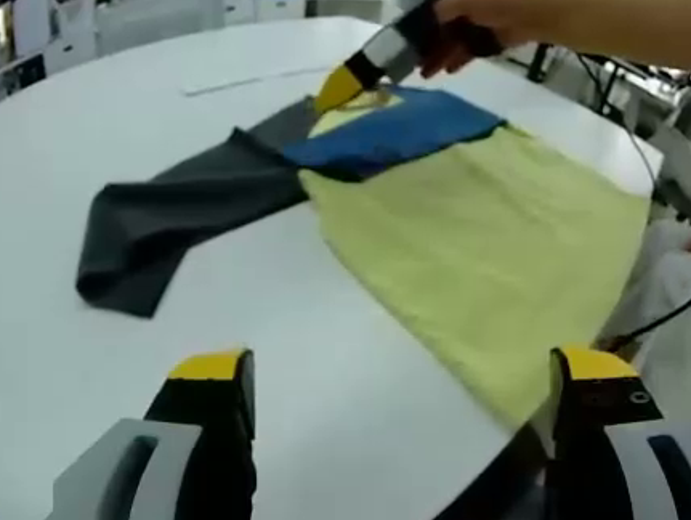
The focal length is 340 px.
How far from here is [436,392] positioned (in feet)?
0.589

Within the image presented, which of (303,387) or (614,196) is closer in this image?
(303,387)

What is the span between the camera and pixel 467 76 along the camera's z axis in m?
0.607

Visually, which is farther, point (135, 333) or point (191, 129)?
point (191, 129)

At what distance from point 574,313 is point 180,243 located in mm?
301

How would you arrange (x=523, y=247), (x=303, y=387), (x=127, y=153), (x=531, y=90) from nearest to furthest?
(x=303, y=387) → (x=523, y=247) → (x=127, y=153) → (x=531, y=90)

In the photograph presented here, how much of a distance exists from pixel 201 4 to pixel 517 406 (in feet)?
4.146

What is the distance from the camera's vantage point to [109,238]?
233mm

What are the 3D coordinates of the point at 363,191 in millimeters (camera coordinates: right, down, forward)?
(15, -59, 294)

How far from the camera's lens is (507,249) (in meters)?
0.255

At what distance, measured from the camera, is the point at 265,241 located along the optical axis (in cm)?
25.4

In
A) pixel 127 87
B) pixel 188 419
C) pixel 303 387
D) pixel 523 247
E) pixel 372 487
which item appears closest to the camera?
pixel 188 419

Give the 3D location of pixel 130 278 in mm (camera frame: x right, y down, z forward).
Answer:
(-160, 20, 217)

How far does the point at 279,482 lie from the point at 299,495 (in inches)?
0.45

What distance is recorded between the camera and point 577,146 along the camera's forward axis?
0.414 meters

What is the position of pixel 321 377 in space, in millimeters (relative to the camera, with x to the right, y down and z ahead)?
(-15, 67, 185)

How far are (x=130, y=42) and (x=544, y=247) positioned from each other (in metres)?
1.177

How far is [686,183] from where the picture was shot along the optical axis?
1.000 metres

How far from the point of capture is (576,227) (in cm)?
27.8

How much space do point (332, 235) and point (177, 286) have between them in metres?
0.123

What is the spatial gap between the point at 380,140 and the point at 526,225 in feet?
0.598

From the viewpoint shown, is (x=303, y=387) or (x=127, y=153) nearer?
(x=303, y=387)

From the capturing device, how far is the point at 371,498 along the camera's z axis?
0.139 m
